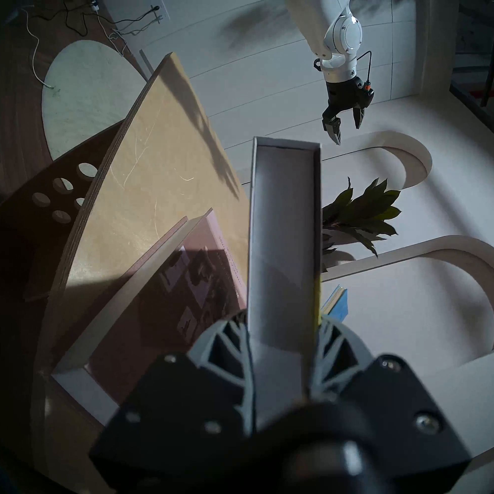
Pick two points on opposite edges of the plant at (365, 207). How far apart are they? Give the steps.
Physical size ≈ 35.6 cm
Edges: (351, 236), (378, 184)
Size in the image = √((378 - 351)² + (236 - 184)²) = 59 px
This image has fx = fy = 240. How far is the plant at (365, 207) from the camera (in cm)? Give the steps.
Depth = focal length × physical size / size in the image = 240 × 35.6 / 59 = 144.8 cm
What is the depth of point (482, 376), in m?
1.096
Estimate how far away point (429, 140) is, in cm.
204.8
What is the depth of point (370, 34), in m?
1.851
